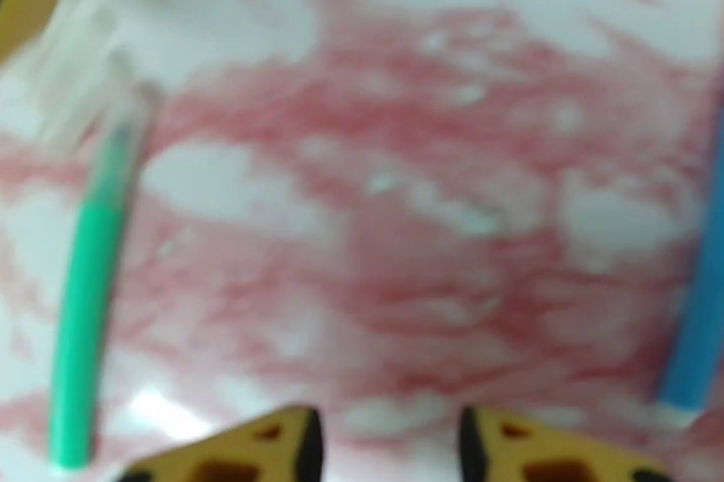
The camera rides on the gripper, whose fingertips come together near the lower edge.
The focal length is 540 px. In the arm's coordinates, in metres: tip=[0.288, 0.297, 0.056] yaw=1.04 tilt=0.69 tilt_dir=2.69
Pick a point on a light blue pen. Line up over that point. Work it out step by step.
Light blue pen: pixel (697, 349)
Where the gripper would land: (416, 385)
Error right in the image: about 0.081 m
Error up in the image: about 0.006 m
Image right, in the arm's axes = (cos(yaw), sin(yaw)) = (cos(1.04), sin(1.04)) = (0.506, 0.862)
Image up, in the arm's axes = (-sin(yaw), cos(yaw)) = (-0.862, 0.506)
Move = error right * image right + error up * image up = 0.081 * (0.506, 0.862) + 0.006 * (-0.862, 0.506) = (0.036, 0.073) m
New position = tip + move = (0.288, 0.297) + (0.036, 0.073) = (0.324, 0.370) m
Length of the move = sqrt(0.036^2 + 0.073^2) = 0.081 m
Lined up before moving (within 0.02 m)? 0.081 >= 0.02, so no
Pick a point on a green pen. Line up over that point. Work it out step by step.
Green pen: pixel (103, 209)
Where the gripper would land: (416, 385)
Error right in the image: about -0.094 m
Error up in the image: about 0.049 m
Image right, in the arm's axes = (cos(yaw), sin(yaw)) = (cos(1.04), sin(1.04)) = (0.506, 0.862)
Image up, in the arm's axes = (-sin(yaw), cos(yaw)) = (-0.862, 0.506)
Move = error right * image right + error up * image up = -0.094 * (0.506, 0.862) + 0.049 * (-0.862, 0.506) = (-0.090, -0.056) m
New position = tip + move = (0.288, 0.297) + (-0.090, -0.056) = (0.198, 0.241) m
Length of the move = sqrt((-0.090)^2 + (-0.056)^2) = 0.106 m
Lined up before moving (within 0.02 m)? 0.106 >= 0.02, so no
